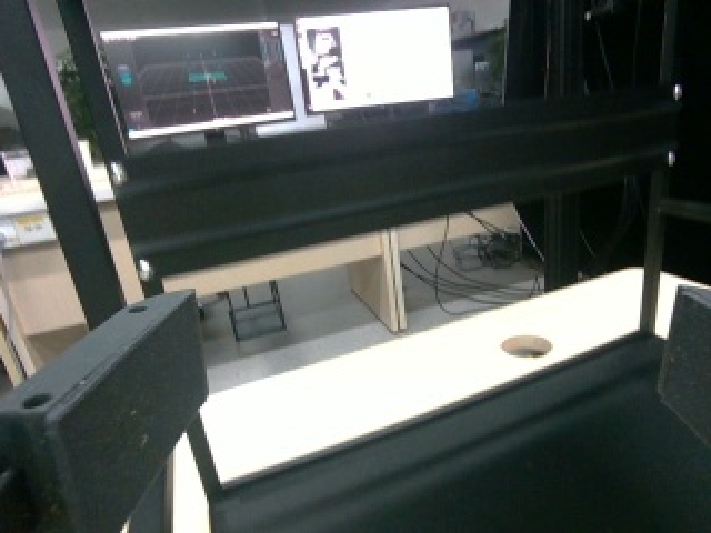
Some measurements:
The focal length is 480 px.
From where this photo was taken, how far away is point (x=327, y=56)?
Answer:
82.3 in
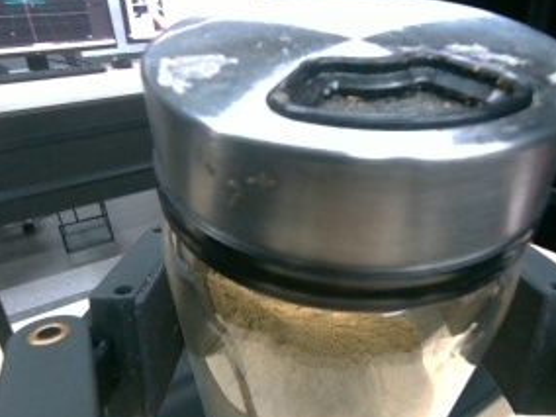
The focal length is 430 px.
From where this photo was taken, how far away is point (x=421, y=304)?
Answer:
2.4 in
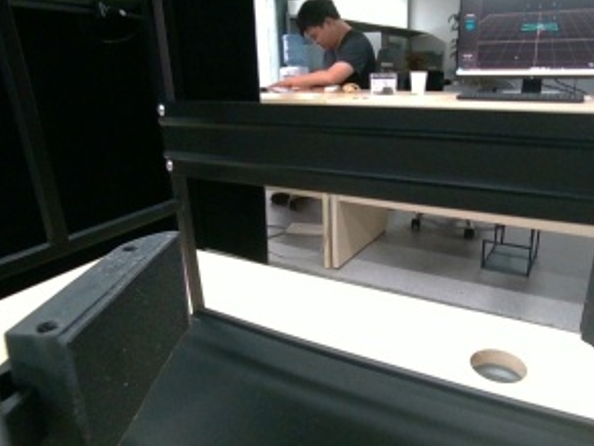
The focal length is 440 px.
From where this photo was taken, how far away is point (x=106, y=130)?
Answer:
55.1 in
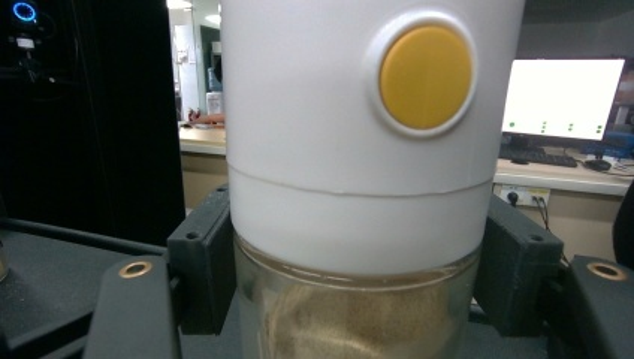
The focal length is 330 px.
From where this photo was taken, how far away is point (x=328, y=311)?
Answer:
2.4 in
